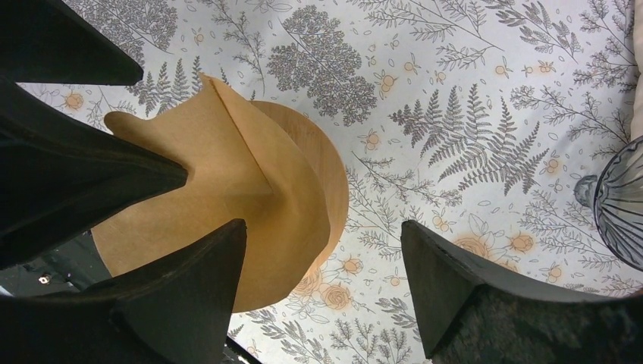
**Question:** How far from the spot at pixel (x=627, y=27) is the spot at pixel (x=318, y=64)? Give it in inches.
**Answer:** ~11.5 inches

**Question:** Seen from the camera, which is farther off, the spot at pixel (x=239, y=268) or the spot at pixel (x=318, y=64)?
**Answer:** The spot at pixel (x=318, y=64)

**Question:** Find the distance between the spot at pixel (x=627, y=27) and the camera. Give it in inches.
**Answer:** ~12.0 inches

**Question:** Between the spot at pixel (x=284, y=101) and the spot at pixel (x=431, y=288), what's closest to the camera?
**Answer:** The spot at pixel (x=431, y=288)

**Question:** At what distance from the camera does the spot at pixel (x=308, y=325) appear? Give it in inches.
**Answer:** ~14.0 inches

